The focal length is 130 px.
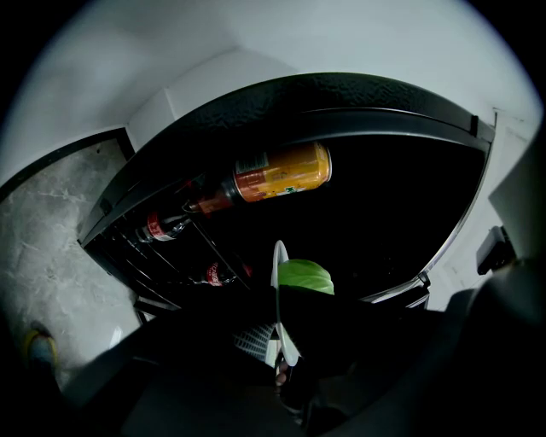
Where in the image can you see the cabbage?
(304, 275)

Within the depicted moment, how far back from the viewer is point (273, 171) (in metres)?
0.12

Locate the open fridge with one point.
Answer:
[401,204]

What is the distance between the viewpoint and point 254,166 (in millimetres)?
120

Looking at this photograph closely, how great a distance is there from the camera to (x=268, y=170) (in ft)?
0.40

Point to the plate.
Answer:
(277, 260)

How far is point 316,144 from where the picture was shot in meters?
0.12

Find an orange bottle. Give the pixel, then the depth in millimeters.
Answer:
(277, 173), 122 millimeters
